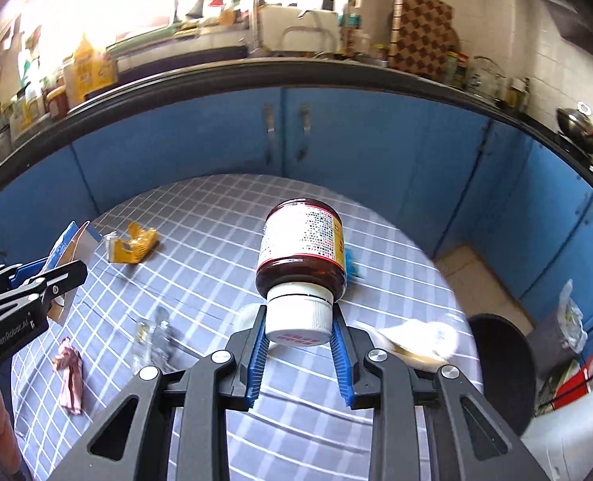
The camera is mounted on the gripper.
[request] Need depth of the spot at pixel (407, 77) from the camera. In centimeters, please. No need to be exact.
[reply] 40 centimeters
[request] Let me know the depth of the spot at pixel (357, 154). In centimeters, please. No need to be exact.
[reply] 49 centimeters
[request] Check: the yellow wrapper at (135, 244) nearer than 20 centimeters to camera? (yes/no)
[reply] No
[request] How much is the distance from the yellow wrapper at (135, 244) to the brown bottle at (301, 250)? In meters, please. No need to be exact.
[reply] 0.25 meters
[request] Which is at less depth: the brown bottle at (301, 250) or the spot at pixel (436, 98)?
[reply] The brown bottle at (301, 250)
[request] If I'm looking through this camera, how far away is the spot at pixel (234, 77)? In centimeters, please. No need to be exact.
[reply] 31 centimeters
